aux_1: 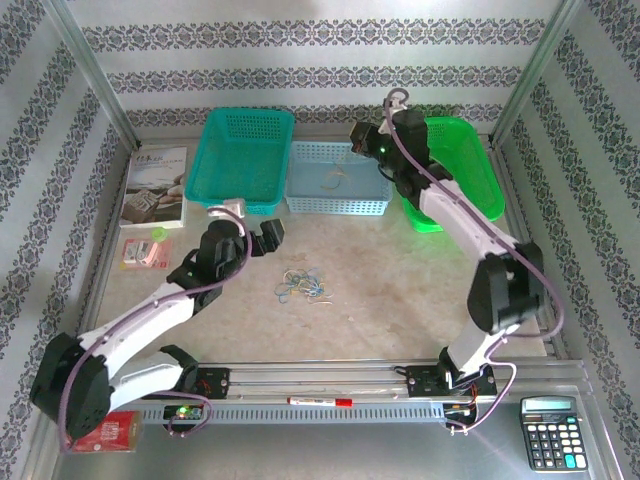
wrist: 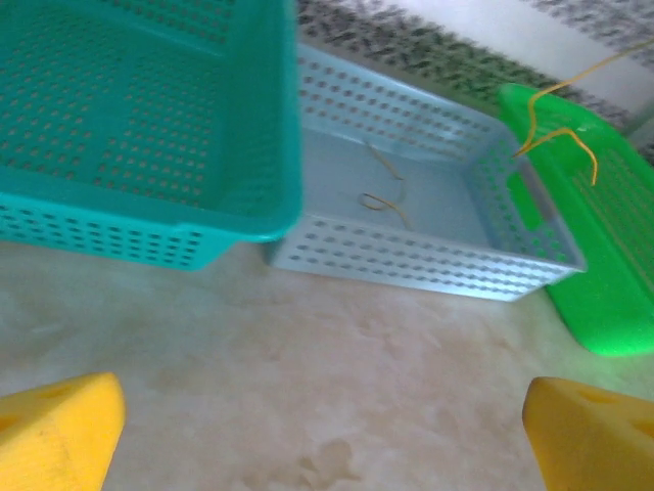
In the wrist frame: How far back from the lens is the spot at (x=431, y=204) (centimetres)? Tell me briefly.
The distance between the lens and the spot at (x=431, y=204) is 45.8 centimetres.
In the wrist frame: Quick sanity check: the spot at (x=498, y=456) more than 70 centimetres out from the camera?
No.
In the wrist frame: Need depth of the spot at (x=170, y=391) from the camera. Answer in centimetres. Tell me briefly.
The spot at (x=170, y=391) sits 24.2 centimetres from the camera.
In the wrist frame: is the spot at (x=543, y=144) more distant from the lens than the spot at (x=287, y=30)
Yes.
